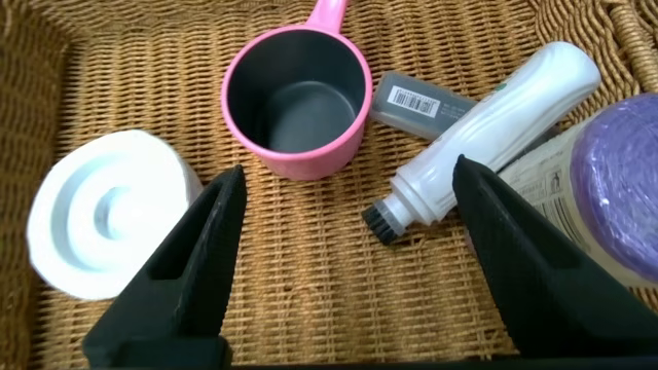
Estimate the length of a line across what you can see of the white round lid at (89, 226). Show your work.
Actual span ≈ 10.6 cm
Endpoints: (45, 281), (160, 138)
Span in pixels = √((160 − 45)² + (281 − 138)²) = 184 px
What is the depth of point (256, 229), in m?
0.227
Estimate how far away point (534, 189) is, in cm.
13.4
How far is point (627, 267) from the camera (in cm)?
10.2
